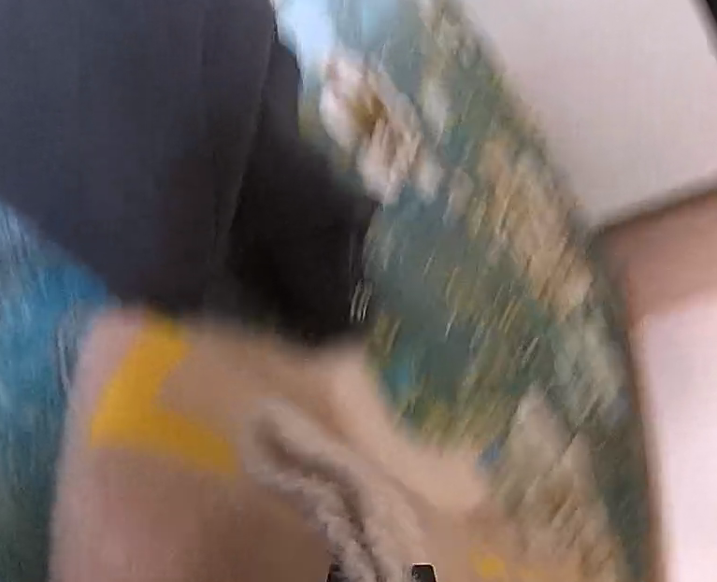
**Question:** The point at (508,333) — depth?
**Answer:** 0.552 m from the camera.

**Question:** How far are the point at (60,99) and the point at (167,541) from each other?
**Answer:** 0.143 m

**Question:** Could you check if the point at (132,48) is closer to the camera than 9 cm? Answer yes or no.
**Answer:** No.

